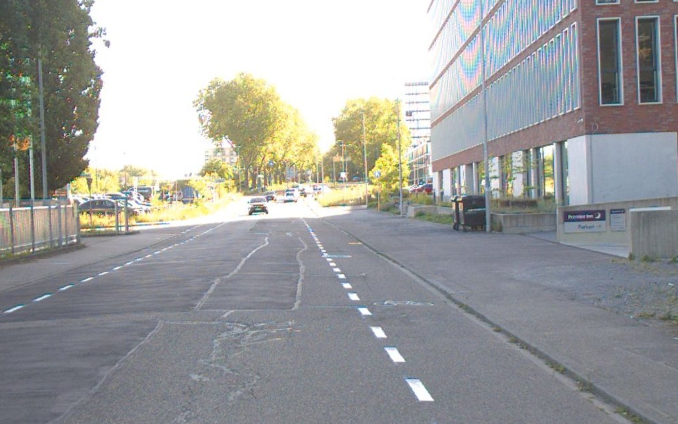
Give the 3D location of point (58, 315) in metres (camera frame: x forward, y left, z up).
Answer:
(15.01, 3.89, -1.37)

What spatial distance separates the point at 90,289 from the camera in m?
19.1

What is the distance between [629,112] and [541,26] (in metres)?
8.34

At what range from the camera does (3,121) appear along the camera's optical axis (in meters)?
26.3

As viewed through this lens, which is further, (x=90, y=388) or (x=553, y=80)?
(x=553, y=80)

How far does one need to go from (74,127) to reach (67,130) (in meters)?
2.46

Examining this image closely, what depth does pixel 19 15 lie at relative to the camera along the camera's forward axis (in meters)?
25.1

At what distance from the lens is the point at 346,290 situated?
17.6 m

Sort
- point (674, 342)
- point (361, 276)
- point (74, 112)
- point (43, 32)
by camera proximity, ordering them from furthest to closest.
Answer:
point (74, 112) → point (43, 32) → point (361, 276) → point (674, 342)

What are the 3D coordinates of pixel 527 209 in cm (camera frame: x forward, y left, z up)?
(3908, -675, 10)

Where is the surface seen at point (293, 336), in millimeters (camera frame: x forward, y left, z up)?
(11942, 497, -1310)

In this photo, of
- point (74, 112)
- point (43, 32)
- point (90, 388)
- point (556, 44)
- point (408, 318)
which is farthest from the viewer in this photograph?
point (74, 112)

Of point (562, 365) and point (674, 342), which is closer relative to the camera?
point (562, 365)

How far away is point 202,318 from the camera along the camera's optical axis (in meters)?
13.7

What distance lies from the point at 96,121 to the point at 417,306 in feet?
136

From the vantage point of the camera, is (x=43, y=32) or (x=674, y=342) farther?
(x=43, y=32)

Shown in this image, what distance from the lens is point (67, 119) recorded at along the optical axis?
52.5 m

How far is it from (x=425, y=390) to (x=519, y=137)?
4496cm

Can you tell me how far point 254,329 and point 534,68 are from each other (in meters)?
37.0

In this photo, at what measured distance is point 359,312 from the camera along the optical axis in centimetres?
1427

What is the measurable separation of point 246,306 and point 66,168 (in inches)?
1568

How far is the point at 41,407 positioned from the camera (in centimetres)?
786

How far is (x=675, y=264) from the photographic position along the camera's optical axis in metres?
21.2
